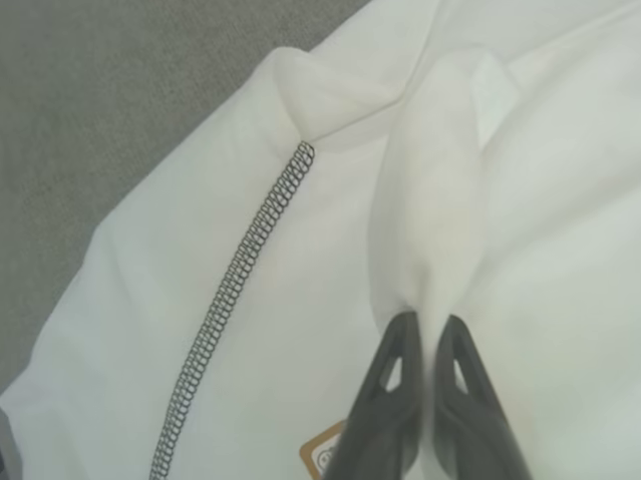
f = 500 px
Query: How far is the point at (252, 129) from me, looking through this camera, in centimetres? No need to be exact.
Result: ~22 centimetres
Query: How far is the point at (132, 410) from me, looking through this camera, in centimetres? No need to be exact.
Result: ~21 centimetres
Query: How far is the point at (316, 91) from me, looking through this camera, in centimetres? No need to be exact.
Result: ~21 centimetres
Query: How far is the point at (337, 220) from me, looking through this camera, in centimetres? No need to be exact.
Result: ~20 centimetres
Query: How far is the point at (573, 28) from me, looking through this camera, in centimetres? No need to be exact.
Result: ~19 centimetres
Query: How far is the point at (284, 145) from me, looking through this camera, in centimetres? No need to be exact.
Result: ~21 centimetres
